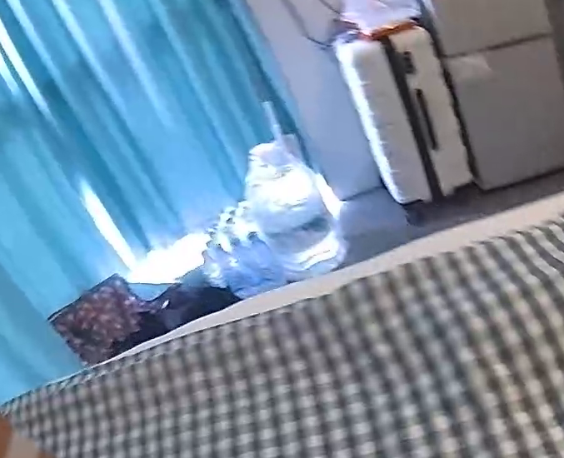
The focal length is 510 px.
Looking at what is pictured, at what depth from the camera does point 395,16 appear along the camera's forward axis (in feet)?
4.84

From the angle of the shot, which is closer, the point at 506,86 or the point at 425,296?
the point at 425,296

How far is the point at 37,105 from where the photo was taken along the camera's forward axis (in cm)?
189.1

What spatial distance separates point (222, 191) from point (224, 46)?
2.013ft

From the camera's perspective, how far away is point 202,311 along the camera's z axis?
5.309 feet

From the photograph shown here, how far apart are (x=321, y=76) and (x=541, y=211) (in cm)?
155.3

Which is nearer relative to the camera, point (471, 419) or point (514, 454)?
point (514, 454)

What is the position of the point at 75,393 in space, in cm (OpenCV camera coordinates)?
(-21.5, 15.9, 47.9)

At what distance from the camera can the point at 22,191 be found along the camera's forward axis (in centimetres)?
170.1

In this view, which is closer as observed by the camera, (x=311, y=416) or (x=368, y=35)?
(x=311, y=416)

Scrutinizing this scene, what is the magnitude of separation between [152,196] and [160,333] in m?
0.77

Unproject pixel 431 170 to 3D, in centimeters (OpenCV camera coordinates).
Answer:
(48.6, -20.8, 164.8)

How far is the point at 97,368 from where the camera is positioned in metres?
0.51

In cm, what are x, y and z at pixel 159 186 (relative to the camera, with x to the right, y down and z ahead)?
(-51.4, -19.5, 214.0)

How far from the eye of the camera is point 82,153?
6.648ft

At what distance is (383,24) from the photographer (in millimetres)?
1477

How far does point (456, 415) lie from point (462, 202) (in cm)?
149.2

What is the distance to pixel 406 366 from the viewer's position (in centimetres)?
36.5

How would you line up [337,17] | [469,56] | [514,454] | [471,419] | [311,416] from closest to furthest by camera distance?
[514,454], [471,419], [311,416], [469,56], [337,17]

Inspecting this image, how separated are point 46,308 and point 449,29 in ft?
5.26

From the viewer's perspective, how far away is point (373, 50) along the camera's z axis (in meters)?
1.47

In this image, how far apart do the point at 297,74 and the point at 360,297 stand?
1615 mm

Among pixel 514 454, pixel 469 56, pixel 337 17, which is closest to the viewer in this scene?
pixel 514 454
